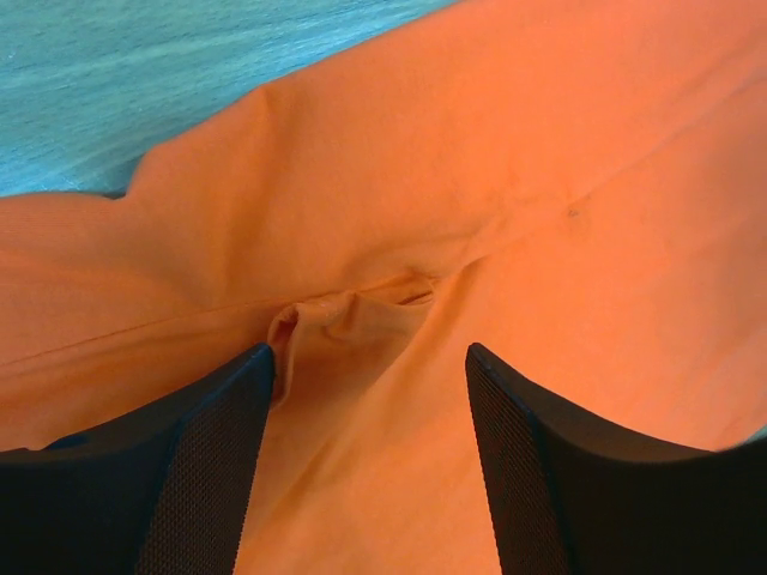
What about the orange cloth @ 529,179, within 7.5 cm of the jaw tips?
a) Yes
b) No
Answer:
b
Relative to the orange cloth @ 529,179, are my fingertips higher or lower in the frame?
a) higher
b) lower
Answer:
b
